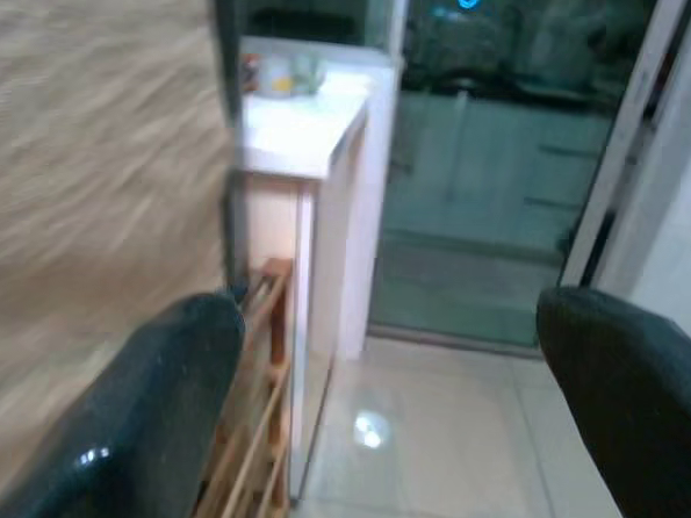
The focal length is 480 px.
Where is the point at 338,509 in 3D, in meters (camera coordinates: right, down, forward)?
(-0.015, 0.511, 0.959)

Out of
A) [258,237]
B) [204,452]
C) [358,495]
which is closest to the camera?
[204,452]

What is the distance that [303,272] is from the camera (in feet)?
2.27

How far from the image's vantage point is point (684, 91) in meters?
1.08

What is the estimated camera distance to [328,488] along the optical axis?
3.261 ft

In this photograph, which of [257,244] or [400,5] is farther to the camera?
[400,5]

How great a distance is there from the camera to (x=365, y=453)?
1.08 metres

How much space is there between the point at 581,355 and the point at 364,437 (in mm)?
1107

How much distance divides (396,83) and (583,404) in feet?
3.30

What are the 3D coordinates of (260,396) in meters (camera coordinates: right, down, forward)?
(-0.125, 0.203, 0.695)

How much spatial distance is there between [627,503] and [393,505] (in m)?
1.02

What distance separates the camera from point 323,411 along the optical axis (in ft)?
3.83

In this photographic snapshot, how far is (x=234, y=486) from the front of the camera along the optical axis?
1.848 feet

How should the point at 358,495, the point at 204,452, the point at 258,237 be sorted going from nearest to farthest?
the point at 204,452 → the point at 258,237 → the point at 358,495

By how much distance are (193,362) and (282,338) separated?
2.152 feet

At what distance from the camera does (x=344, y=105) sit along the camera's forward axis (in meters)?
0.87

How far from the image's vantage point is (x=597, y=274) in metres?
1.32

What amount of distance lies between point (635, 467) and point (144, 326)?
8.1cm

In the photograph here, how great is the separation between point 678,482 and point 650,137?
52.53 inches

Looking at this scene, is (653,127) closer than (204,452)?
No

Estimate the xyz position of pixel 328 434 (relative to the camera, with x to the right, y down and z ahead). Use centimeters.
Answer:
(-4.2, 41.4, 110.7)

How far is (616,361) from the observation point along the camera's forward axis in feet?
0.25
